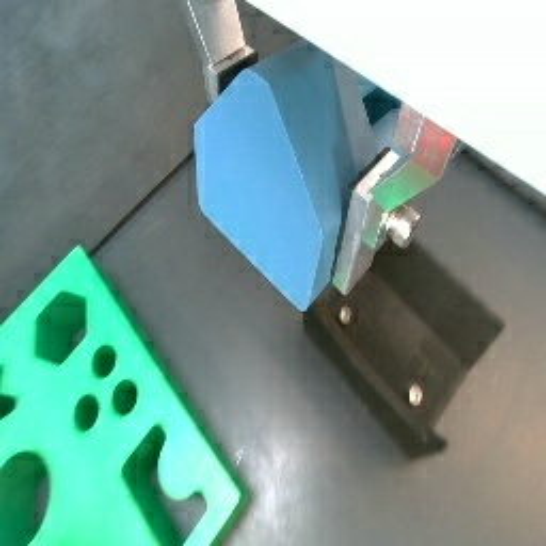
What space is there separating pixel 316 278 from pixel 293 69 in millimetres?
57

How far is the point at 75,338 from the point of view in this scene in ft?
1.10

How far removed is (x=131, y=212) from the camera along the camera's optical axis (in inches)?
14.80

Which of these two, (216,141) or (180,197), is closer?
(216,141)

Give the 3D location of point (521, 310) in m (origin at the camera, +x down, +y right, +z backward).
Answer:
(0.023, 0.228, -0.295)

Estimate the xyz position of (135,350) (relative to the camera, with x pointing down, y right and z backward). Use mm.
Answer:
(46, -107, -273)

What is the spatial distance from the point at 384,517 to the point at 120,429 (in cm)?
20.9

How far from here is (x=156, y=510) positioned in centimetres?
25.5

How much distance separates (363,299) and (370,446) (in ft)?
0.32

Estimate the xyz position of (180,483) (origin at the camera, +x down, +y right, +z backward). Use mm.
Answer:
(111, -61, -235)

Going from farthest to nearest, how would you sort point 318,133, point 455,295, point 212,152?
point 455,295 → point 212,152 → point 318,133

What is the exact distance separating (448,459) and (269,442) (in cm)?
14.4

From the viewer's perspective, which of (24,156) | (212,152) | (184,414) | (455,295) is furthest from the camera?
(24,156)

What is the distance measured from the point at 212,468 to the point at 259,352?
0.311ft

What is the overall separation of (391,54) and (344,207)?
0.06 m

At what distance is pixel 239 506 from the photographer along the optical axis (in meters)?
0.24

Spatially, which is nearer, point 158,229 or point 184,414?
point 184,414

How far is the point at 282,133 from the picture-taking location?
11.1 centimetres

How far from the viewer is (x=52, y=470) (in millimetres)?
249

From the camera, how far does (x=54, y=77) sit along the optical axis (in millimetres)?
326

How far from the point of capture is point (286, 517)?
0.866 ft

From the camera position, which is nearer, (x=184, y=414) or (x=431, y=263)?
(x=184, y=414)

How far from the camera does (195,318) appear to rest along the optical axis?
1.083 ft
